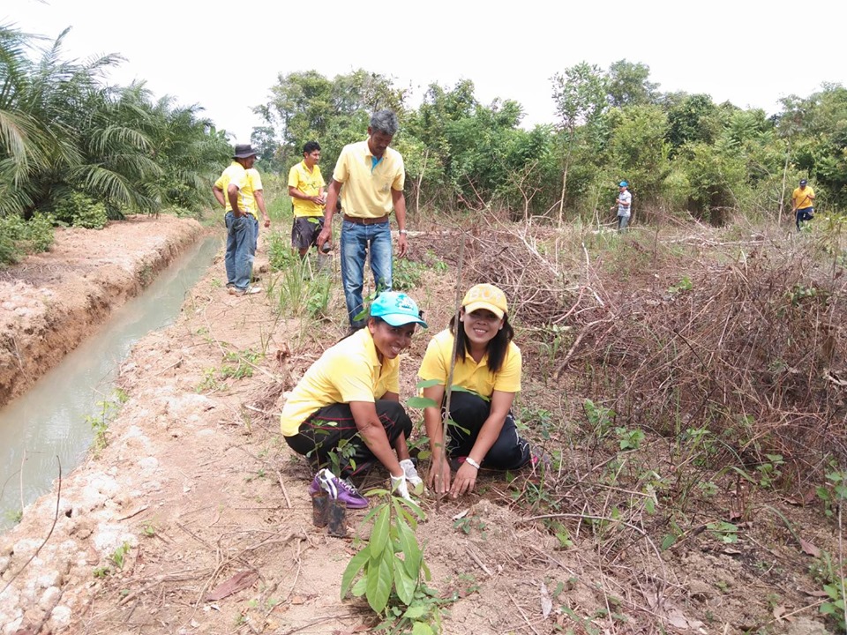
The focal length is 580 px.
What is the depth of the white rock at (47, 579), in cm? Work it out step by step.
Opposite edges: (38, 584), (62, 575)
Actual size ~ 9.2 cm
Size in the image = sqrt((62 - 38)**2 + (584 - 575)**2) = 26 px
Depth = focal length * actual size / size in the image = 580 * 9.2 / 26 = 205.2 cm
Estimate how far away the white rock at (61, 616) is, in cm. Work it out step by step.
Opposite edges: (58, 605), (58, 631)
Actual size ~ 9.0 cm
Size in the image = 631 - 605 = 26 px
Depth = focal length * actual size / size in the image = 580 * 9.0 / 26 = 200.8 cm
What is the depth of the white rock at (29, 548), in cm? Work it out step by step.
Opposite edges: (12, 547), (39, 547)
Actual size ~ 10.6 cm
Size in the image = 39 - 12 = 27 px
Depth = focal length * actual size / size in the image = 580 * 10.6 / 27 = 227.7 cm
